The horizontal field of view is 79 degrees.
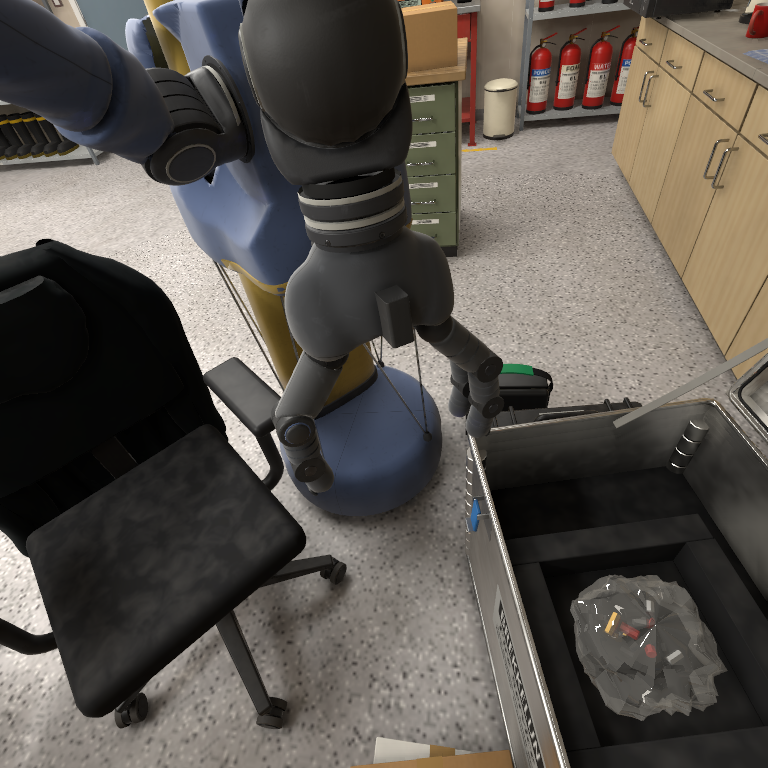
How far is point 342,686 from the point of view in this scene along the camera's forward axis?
115.1 cm

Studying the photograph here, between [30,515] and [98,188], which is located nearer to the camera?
[30,515]

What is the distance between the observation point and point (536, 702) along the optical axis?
0.697 m

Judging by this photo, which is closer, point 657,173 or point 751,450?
point 751,450

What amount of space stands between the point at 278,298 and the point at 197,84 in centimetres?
53.2

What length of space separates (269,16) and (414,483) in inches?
52.67

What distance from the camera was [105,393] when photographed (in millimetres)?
1009

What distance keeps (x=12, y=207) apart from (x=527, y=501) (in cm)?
482.7

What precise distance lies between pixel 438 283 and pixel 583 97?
4340 millimetres

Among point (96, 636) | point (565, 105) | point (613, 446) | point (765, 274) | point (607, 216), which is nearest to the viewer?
point (96, 636)

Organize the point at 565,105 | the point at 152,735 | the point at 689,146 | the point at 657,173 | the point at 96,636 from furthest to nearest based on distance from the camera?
the point at 565,105 → the point at 657,173 → the point at 689,146 → the point at 152,735 → the point at 96,636

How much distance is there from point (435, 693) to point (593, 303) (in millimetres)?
1705

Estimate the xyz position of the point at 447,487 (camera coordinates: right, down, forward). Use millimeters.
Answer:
(208, 340, 1516)

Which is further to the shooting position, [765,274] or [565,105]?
[565,105]

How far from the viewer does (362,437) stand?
145.0 centimetres

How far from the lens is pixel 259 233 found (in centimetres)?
85.0

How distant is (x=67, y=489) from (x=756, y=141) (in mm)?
2272

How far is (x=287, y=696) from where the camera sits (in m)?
1.149

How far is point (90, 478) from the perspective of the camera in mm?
1190

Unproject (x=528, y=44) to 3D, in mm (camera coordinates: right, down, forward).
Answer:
(1061, -2494, 3391)

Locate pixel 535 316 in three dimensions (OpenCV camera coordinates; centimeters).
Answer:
(68.4, -30.5, 208.6)

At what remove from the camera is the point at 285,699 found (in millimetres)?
1145

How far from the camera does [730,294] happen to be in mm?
1612
